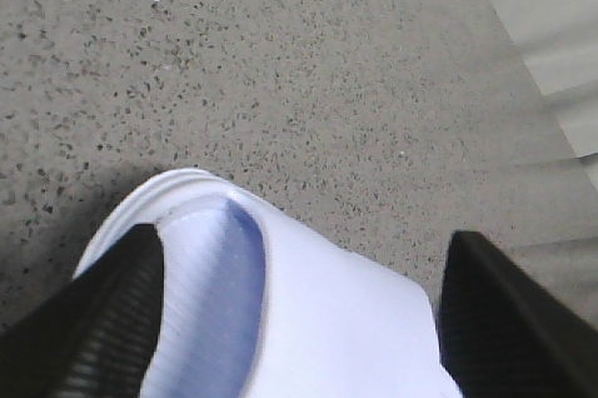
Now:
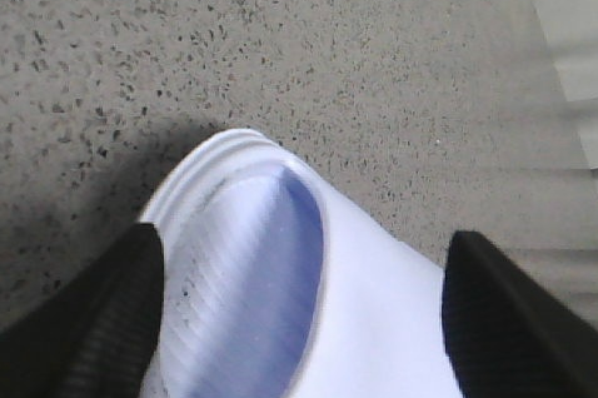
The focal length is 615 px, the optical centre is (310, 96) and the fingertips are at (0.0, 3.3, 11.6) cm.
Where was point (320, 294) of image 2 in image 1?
[264, 312]
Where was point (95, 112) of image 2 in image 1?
[37, 173]
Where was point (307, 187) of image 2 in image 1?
[249, 214]
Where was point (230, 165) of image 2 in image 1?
[165, 204]
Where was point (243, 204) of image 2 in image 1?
[189, 238]
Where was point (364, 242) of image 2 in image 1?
[311, 256]
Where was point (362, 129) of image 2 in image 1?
[317, 152]
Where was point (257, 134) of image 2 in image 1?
[199, 172]
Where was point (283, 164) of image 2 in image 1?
[224, 196]
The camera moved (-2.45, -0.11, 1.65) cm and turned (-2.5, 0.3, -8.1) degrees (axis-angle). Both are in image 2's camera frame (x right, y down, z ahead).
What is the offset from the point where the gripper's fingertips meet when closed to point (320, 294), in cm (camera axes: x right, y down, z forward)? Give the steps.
In image 1: (264, 312)
Lens distortion: small
With the camera's turn undone = (264, 312) rotated by (2.5, -0.3, 8.1) degrees = (234, 274)
Disparity in x = 234 - 320 = -86 px
Pixels from centre = 234 - 310 = -76 px
Depth = (focal length × move right - pixels from centre × move ahead) / disparity = (615 × (-2.45) - (-76) × 1.65) / (-86) = (-1506.75 - (-125.4)) / (-86) = -1381.35 / (-86) = 16.1 cm
Right of the camera = (x - centre x) × depth / focal length = (320 - 310) × 16.1 / 615 = 0.3 cm
Down from the camera = (y - centre y) × depth / focal length = (294 - 96) × 16.1 / 615 = 5.2 cm
Offset = (right, down, depth) - fingertips = (0.3, 5.2, 16.1) - (0.0, 3.3, 11.6) = (0.3, 1.9, 4.5) cm
If I closed now, would that point be between the fingertips? no
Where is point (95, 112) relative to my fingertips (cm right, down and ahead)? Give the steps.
In image 1: (37, 173)
Lens distortion: small
With the camera's turn undone = (37, 173) rotated by (2.5, -0.3, 8.1) degrees = (28, 107)
Disparity in x = 28 - 95 = -67 px
Pixels from centre = 28 - 310 = -282 px
Depth = (focal length × move right - pixels from centre × move ahead) / disparity = (615 × (-2.45) - (-282) × 1.65) / (-67) = (-1506.75 - (-465.3)) / (-67) = -1041.45 / (-67) = 15.5 cm
Right of the camera = (x - centre x) × depth / focal length = (95 - 310) × 15.5 / 615 = -5.4 cm
Down from the camera = (y - centre y) × depth / focal length = (112 - 96) × 15.5 / 615 = 0.4 cm
Offset = (right, down, depth) - fingertips = (-5.4, 0.4, 15.5) - (0.0, 3.3, 11.6) = (-5.4, -2.9, 3.9) cm
If I closed now, would that point be between the fingertips? no
